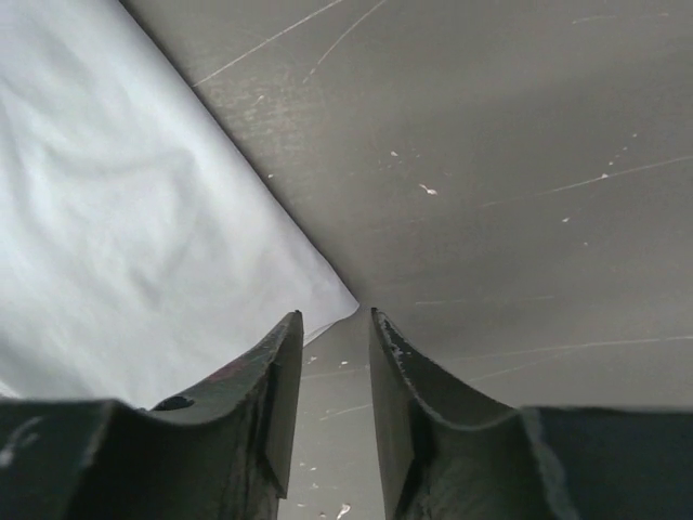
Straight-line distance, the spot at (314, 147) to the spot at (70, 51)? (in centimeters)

About 9.3 cm.

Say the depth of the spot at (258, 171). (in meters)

About 0.162 m.

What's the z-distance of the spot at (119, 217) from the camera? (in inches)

About 6.6 in.

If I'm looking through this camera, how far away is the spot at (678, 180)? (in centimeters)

About 15.8 cm.

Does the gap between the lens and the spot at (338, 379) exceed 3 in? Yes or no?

Yes.

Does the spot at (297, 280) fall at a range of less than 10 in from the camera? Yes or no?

Yes.

